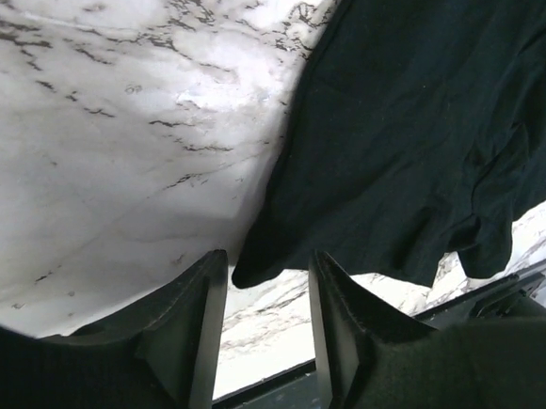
**Which is nearer to us in this shot, the spot at pixel column 103, row 341 or the spot at pixel column 292, row 55? Use a full sentence.**
The spot at pixel column 103, row 341 and the spot at pixel column 292, row 55 differ in depth, and the closer of them is the spot at pixel column 103, row 341.

**How far off is the spot at pixel column 422, row 191 from the spot at pixel column 308, row 145? [centimetres] Use a full sentence.**
The segment joining the spot at pixel column 308, row 145 and the spot at pixel column 422, row 191 has a length of 9.7 centimetres.

**Is it the case that the spot at pixel column 56, row 32 is closer to the camera than the spot at pixel column 462, row 196? Reply YES or NO.**
YES

**Is the gap between the camera and the spot at pixel column 343, row 231 smaller than 30 centimetres? Reply YES or NO.**
YES

**Figure out the depth difference between the spot at pixel column 422, row 191 and the closer spot at pixel column 308, row 145
[centimetres] Use a full sentence.**
The range offset of the spot at pixel column 422, row 191 beyond the spot at pixel column 308, row 145 is 6.5 centimetres.

**Determine the distance from the spot at pixel column 462, row 196 to the spot at pixel column 56, row 32. [centimetres] Use a full sentence.**
distance from the spot at pixel column 462, row 196 to the spot at pixel column 56, row 32 is roughly 22.5 centimetres

**what is distance between the spot at pixel column 343, row 231 and the spot at pixel column 103, row 341
[centimetres] Use a full sentence.**
Measured in 3D, the distance from the spot at pixel column 343, row 231 to the spot at pixel column 103, row 341 is 13.9 centimetres.

